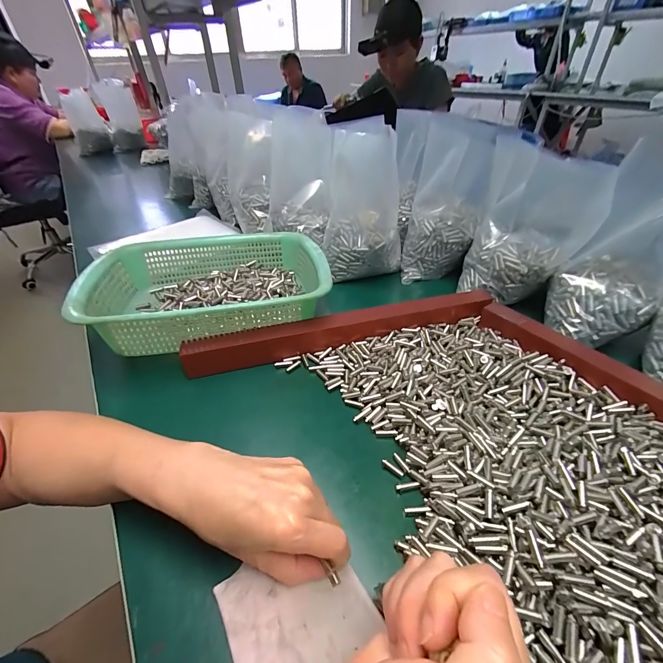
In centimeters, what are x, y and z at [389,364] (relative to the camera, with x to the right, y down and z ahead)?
(6.7, 3.8, 37.1)

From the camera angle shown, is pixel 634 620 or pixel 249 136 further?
pixel 249 136

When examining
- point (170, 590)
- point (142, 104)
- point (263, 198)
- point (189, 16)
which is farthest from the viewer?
point (142, 104)

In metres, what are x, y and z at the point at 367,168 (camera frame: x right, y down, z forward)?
(0.052, -0.237, 0.469)

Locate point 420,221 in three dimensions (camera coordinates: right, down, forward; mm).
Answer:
(143, -178, 518)

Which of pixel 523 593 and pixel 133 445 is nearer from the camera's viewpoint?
pixel 523 593

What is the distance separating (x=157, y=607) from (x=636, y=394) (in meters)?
0.439

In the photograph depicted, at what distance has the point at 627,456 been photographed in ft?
0.876

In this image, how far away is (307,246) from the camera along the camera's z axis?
48.2cm

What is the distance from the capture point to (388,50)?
113.7cm

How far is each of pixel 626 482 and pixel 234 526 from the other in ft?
0.974

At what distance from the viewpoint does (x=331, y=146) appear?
1.627ft

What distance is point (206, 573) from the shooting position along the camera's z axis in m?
0.227

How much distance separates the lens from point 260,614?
20.7cm

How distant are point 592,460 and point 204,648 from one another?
314 millimetres

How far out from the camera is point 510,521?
0.232 m

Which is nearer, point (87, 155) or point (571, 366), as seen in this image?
point (571, 366)

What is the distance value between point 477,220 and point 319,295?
292 millimetres

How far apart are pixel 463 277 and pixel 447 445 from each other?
0.300 m

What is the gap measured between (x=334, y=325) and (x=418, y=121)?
0.380 m

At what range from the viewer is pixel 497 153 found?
422mm

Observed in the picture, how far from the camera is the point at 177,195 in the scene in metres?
0.880

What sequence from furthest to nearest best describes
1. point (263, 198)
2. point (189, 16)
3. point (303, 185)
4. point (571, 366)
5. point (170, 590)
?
1. point (189, 16)
2. point (263, 198)
3. point (303, 185)
4. point (571, 366)
5. point (170, 590)
